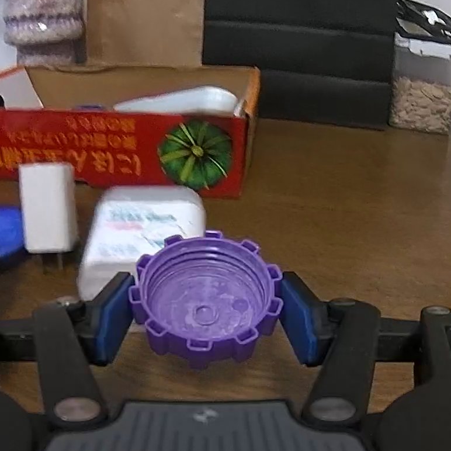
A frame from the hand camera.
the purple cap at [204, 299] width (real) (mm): 45
